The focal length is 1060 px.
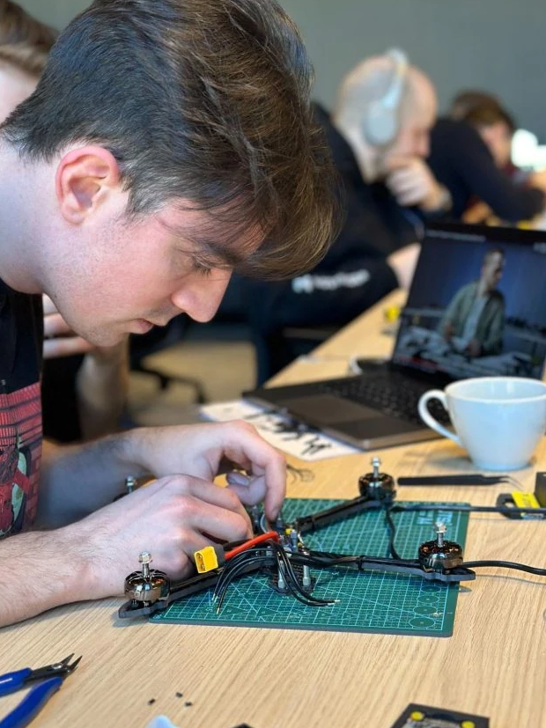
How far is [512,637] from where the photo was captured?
0.91 m

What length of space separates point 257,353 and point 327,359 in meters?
1.02

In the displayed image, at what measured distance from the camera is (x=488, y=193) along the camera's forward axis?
408 cm

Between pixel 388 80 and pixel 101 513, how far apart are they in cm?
264

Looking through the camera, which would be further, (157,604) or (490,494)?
(490,494)

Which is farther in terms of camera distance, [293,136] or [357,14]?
[357,14]

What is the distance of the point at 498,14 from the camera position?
6.32 metres

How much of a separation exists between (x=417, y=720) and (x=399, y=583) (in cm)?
26

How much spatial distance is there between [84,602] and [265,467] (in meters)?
0.29

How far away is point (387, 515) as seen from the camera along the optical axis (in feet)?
3.94

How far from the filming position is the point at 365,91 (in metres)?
3.43

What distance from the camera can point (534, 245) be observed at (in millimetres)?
1667

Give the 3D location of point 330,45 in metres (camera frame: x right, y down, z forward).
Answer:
(0.36, -1.98, 6.54)

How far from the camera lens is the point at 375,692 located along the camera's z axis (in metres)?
0.83

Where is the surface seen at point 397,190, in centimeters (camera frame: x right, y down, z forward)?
(42, -59, 358)

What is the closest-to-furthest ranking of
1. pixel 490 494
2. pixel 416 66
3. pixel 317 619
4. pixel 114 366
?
pixel 317 619 < pixel 490 494 < pixel 114 366 < pixel 416 66

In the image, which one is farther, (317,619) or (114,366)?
(114,366)

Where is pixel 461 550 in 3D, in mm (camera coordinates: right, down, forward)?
(188, 186, 1053)

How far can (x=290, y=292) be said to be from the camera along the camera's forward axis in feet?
9.66

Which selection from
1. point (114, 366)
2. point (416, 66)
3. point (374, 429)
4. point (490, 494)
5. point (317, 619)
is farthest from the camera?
point (416, 66)

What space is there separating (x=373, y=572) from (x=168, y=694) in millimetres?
285

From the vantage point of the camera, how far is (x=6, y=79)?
1.70 meters

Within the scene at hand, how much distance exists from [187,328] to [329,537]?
2558 millimetres
